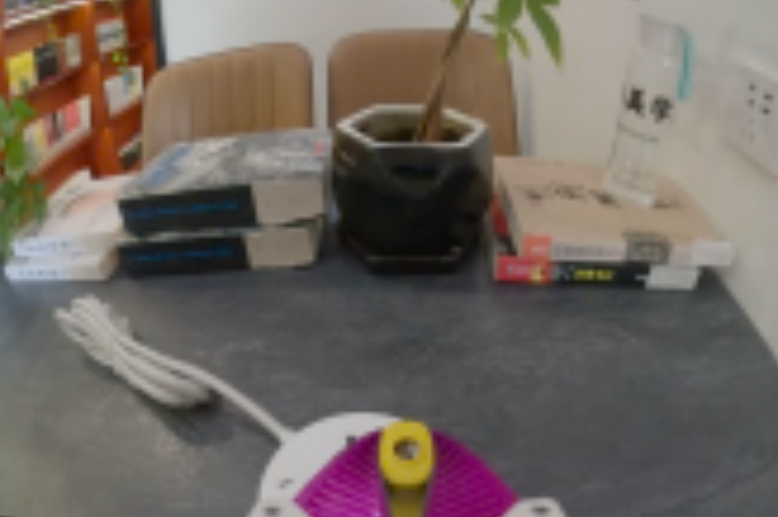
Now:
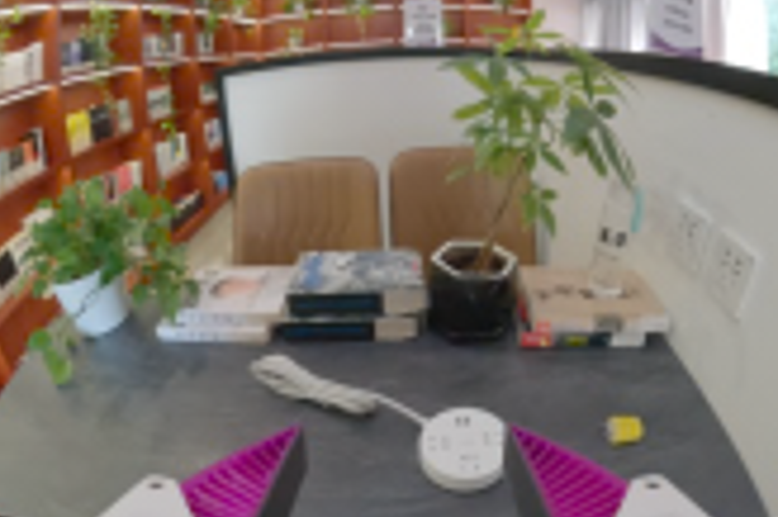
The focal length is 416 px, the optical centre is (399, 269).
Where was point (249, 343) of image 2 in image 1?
[86, 281]
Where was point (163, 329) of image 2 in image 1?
[10, 268]
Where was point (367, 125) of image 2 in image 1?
[317, 25]
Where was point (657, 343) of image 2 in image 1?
[712, 288]
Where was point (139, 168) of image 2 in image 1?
[88, 105]
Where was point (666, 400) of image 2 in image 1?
[741, 386]
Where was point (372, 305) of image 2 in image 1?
[239, 209]
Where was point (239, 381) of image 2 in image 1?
[57, 339]
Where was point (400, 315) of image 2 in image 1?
[284, 224]
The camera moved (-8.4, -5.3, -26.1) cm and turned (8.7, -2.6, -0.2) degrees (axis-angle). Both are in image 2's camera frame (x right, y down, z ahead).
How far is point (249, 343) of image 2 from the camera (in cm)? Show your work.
In image 1: (86, 281)
Lens distortion: too large to triangulate
Estimated depth ≈ 63.1 cm
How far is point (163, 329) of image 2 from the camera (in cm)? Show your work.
In image 1: (10, 268)
Lens distortion: too large to triangulate
Estimated depth ≈ 63.4 cm
